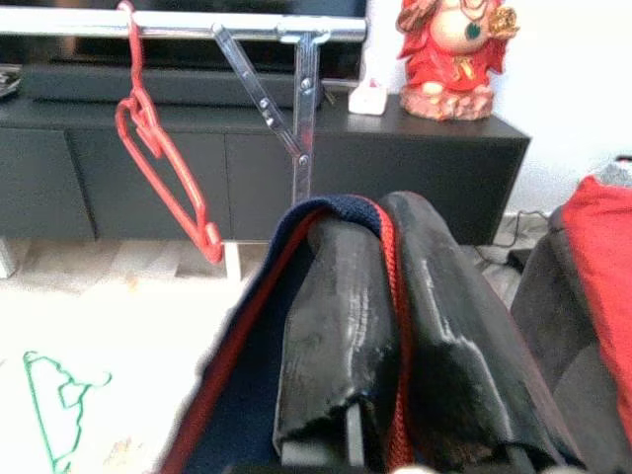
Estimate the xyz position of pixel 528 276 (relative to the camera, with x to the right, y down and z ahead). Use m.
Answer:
(0.419, 0.095, 0.787)

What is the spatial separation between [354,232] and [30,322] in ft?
4.324

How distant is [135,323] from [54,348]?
0.646 feet

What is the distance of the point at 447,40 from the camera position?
3.400 feet

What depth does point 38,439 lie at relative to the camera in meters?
0.833

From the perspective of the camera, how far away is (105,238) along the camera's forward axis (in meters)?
1.075

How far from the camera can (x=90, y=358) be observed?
100.1 cm

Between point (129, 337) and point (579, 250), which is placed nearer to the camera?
point (579, 250)

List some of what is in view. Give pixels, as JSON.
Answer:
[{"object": "red hanger", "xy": [171, 150]}]

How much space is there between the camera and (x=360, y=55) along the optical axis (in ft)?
3.695

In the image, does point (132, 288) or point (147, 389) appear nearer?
point (147, 389)

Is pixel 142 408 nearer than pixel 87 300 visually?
Yes

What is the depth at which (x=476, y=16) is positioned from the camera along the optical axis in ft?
3.282

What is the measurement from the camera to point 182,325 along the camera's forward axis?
3.644 feet

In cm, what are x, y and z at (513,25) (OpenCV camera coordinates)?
(50.1, -51.9, 102.0)

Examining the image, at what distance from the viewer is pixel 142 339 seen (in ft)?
3.482

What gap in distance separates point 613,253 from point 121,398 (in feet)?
3.284

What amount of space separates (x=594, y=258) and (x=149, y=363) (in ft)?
3.187
